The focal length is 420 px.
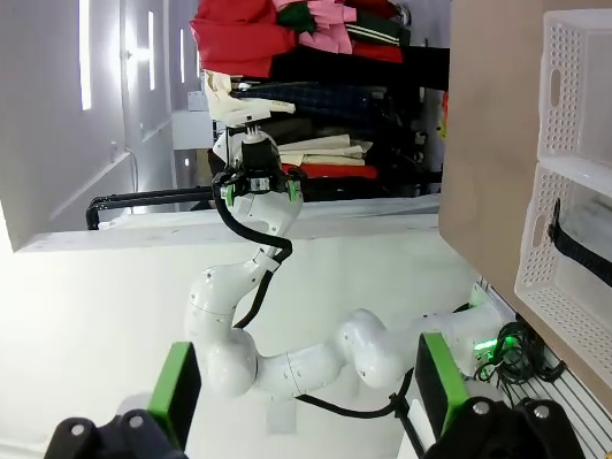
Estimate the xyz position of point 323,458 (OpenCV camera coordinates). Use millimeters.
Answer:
(121, 1554, 2543)

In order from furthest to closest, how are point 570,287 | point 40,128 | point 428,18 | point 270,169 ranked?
point 428,18 → point 40,128 → point 270,169 → point 570,287

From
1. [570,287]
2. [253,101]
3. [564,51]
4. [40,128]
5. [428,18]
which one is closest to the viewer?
[564,51]

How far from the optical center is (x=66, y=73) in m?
2.269

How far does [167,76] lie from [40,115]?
275.2cm

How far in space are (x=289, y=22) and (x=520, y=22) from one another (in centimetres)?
118.1

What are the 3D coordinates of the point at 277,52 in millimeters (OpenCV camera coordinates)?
(-115, -722, 1597)

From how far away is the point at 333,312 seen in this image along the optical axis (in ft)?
6.832

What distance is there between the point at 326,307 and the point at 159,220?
40.28 inches

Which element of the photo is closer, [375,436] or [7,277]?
[7,277]

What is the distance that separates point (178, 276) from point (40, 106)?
1.324 meters

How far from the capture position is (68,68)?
2.286 meters

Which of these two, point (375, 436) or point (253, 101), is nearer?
point (253, 101)

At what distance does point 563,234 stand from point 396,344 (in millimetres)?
527

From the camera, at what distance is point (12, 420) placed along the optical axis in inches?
77.16

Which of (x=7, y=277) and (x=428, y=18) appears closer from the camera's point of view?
(x=7, y=277)

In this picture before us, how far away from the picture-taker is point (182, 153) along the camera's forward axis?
5.008 meters

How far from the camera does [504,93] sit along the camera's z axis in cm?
67.7

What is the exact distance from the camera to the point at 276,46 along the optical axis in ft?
5.207

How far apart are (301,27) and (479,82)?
104.0 centimetres

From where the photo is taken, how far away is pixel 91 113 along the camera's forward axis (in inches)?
106.90

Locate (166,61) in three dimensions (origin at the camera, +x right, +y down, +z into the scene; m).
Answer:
(-1.652, -1.984, 4.476)

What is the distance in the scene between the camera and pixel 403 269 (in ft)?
6.775
